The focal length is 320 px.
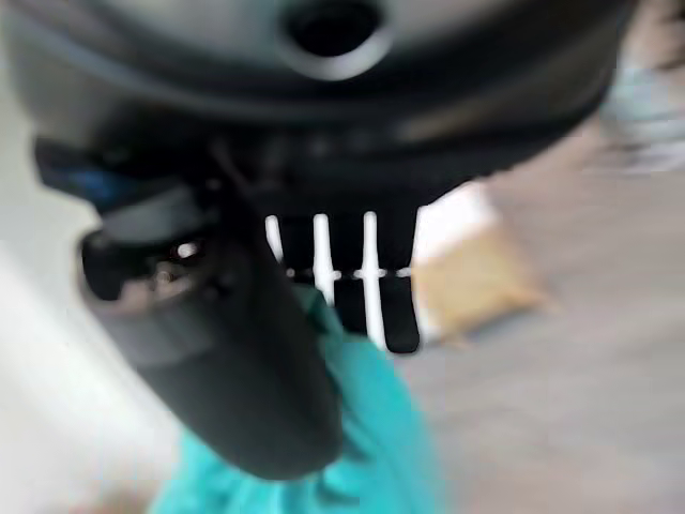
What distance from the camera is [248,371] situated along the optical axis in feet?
0.225

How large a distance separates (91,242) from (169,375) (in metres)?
0.030

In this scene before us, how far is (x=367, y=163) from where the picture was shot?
0.176ft

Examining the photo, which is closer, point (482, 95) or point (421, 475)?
point (482, 95)

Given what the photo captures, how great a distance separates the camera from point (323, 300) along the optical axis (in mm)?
98

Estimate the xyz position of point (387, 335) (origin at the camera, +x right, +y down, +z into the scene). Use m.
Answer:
(0.018, 0.027, 0.128)

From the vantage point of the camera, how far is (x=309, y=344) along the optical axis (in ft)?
0.261

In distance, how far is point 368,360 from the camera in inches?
3.73

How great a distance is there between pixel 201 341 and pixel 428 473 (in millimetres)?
86

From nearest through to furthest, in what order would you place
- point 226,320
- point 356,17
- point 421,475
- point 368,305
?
point 356,17 → point 226,320 → point 421,475 → point 368,305

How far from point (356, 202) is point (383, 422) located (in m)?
0.065

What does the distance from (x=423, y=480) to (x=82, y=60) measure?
123 mm

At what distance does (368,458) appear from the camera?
0.302ft

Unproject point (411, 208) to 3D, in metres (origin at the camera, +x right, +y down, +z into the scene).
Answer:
(0.017, -0.015, 0.080)

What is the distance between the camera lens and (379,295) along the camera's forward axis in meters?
0.127

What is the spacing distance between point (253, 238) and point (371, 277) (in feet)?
0.223

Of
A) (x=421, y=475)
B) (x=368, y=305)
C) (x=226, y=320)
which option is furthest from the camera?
(x=368, y=305)

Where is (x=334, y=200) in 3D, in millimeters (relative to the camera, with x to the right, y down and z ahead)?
(-1, -14, 68)

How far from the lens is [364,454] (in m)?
0.092

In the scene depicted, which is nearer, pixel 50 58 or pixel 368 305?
pixel 50 58

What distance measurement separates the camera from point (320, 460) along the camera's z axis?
8.6cm

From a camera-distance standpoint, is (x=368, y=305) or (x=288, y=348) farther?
(x=368, y=305)

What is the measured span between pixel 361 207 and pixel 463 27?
1.50 inches
